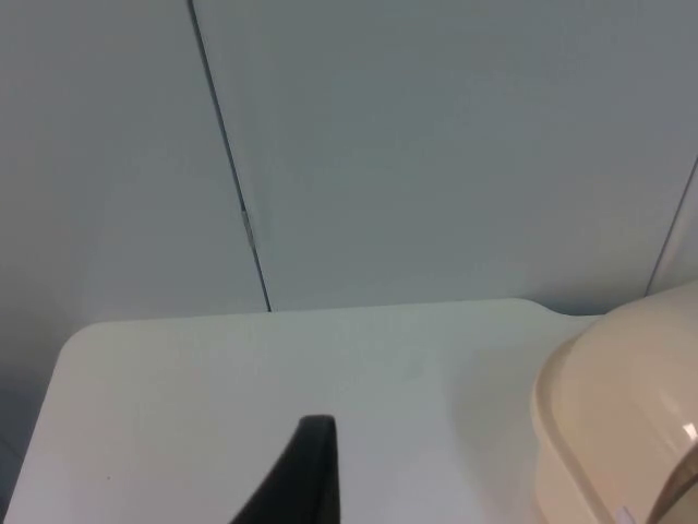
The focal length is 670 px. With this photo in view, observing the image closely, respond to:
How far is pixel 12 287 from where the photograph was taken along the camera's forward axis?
2.207 feet

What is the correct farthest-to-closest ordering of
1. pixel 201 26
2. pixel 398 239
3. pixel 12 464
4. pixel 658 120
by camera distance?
pixel 12 464 → pixel 398 239 → pixel 658 120 → pixel 201 26

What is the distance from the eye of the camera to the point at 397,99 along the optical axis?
525 millimetres

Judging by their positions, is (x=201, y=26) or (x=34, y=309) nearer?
(x=201, y=26)

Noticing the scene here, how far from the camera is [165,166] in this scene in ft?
1.86

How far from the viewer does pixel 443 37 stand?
488 millimetres

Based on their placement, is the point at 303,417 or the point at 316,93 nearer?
the point at 316,93

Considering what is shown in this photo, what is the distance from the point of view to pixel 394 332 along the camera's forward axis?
0.69 metres

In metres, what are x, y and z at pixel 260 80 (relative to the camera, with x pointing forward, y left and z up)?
(0.509, 0.071, 0.147)

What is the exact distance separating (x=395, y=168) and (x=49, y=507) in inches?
16.29

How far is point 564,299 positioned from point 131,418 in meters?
0.45

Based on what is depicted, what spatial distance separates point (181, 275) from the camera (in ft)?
2.19

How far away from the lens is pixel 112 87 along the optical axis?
0.51 m

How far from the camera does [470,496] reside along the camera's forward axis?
1.835 feet

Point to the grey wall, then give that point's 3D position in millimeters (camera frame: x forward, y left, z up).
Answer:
[436, 154], at (566, -71, 101)

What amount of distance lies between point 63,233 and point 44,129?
0.381 feet

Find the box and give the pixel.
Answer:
(611, 415)

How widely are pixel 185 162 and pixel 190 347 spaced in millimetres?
213

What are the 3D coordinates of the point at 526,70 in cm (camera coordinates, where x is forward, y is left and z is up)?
(51.0, -13.1, 15.4)
